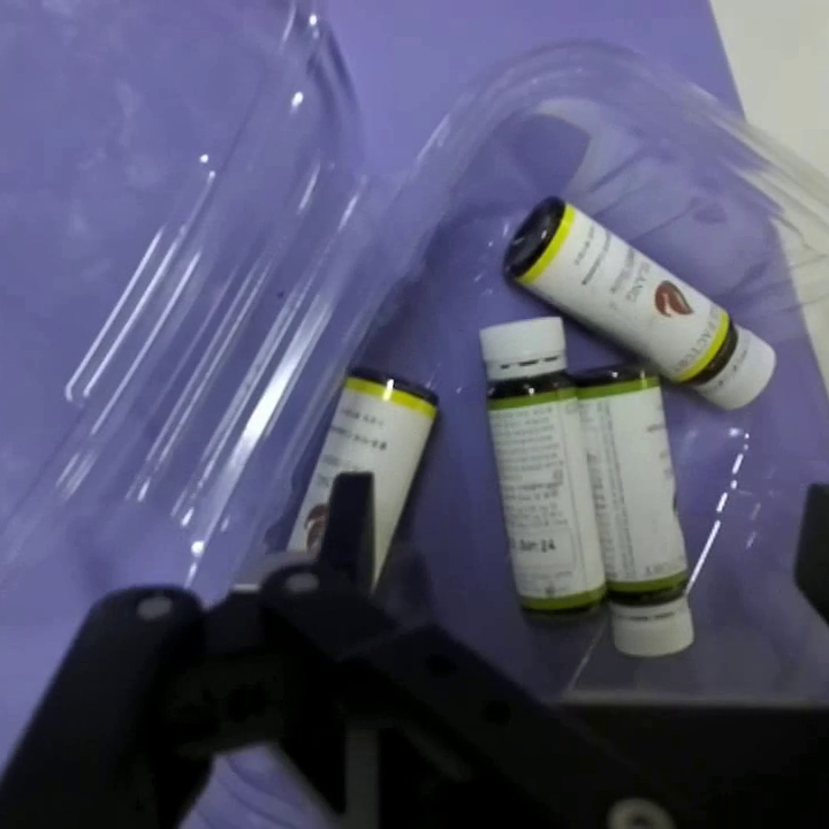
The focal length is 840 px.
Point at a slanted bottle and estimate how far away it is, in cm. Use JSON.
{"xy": [625, 294], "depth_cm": 21.7}
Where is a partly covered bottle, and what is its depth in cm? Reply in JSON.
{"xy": [367, 442], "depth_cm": 20.3}
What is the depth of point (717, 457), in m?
0.25
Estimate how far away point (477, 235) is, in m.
0.23
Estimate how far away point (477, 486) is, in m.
0.23
